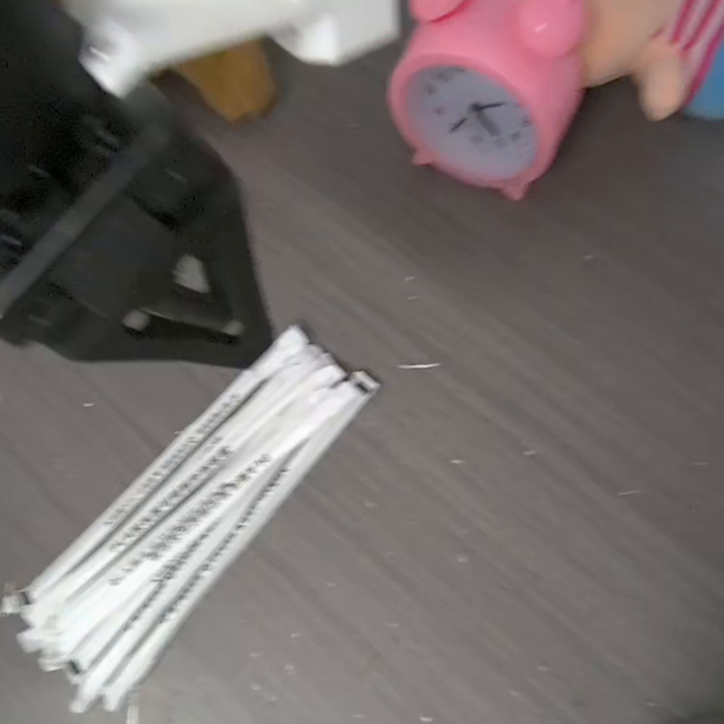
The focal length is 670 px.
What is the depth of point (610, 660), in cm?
35.4
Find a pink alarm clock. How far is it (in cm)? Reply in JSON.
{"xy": [488, 78], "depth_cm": 34.9}
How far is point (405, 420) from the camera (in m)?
0.406
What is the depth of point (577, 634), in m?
0.359
